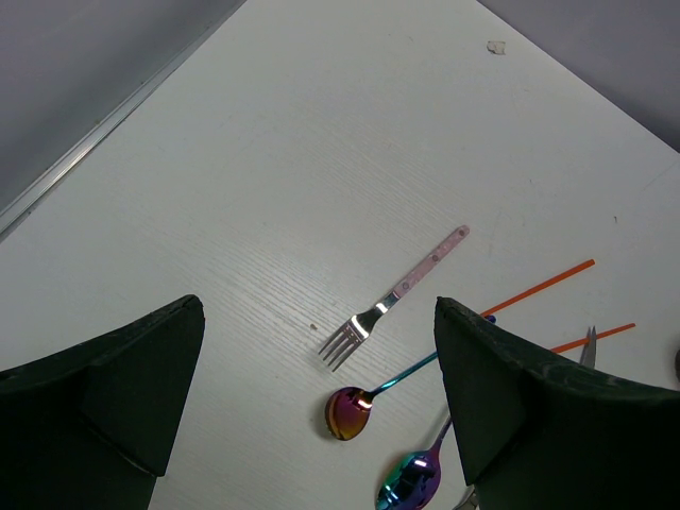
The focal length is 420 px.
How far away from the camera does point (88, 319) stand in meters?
0.33

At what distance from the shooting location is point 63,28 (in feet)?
1.04

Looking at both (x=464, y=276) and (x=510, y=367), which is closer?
(x=510, y=367)

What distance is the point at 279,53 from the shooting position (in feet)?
1.48

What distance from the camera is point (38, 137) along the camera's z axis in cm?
35.5

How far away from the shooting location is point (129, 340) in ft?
0.32

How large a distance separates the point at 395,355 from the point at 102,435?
329 mm

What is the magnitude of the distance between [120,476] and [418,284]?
0.35 meters

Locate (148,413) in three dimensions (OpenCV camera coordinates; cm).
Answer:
(-4.7, 4.0, 10.6)

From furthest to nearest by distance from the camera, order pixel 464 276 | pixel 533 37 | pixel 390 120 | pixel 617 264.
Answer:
pixel 533 37 → pixel 617 264 → pixel 390 120 → pixel 464 276

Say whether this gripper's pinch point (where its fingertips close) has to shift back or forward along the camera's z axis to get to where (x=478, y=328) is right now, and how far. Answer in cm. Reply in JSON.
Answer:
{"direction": "back", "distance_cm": 4.1}

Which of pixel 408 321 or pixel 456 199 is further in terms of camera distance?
pixel 456 199

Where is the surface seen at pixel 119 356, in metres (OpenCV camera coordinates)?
(-0.047, 0.022, 0.092)

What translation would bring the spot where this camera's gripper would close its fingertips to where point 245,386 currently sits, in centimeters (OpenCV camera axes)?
(-6.7, 9.0, 20.2)

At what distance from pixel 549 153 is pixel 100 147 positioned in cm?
50.3

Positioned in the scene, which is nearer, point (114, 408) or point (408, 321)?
point (114, 408)

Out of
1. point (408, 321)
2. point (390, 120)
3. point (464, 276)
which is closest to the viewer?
point (408, 321)

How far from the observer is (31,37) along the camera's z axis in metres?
0.30

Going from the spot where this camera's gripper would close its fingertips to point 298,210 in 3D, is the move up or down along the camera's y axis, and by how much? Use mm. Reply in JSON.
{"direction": "up", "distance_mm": 63}

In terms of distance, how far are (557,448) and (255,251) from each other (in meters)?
0.34

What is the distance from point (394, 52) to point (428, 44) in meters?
0.05

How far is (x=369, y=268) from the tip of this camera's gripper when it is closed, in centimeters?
26.3

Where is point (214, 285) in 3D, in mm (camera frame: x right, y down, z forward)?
(-104, 23, 367)

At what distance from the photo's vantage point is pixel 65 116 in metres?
0.37

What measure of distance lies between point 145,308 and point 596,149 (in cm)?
57.0

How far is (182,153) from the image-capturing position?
392 millimetres

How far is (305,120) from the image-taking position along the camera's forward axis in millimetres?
436
